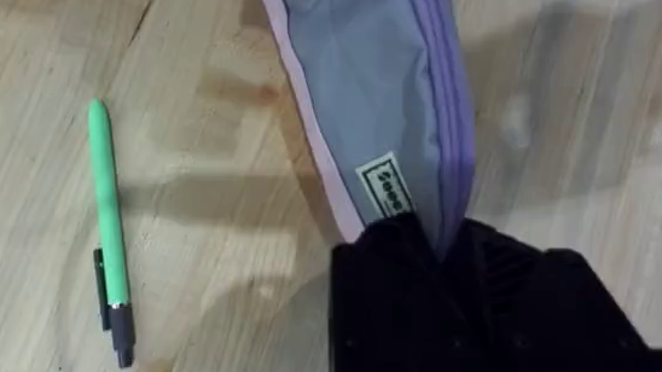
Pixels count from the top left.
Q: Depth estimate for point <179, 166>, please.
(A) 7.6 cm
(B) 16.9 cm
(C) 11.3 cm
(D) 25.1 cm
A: D
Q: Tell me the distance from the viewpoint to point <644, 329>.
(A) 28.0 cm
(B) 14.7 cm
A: A
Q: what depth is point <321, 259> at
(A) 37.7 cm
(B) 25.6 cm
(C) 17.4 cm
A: B
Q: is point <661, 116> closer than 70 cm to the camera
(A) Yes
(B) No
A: A
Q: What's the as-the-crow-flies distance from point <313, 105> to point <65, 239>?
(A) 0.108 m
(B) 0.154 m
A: B
